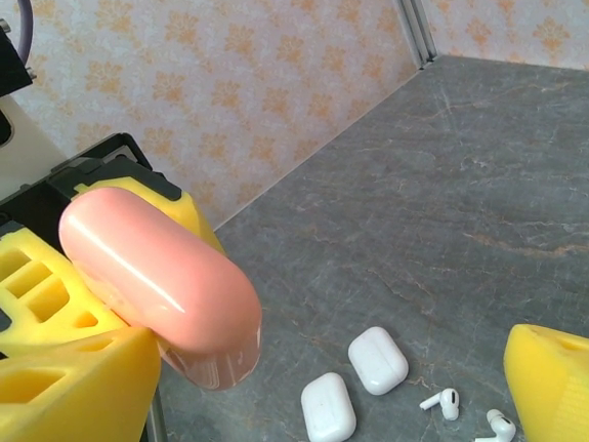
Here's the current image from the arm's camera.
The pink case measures 2.7 cm across.
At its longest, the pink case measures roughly 6.0 cm.
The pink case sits 8.7 cm from the camera.
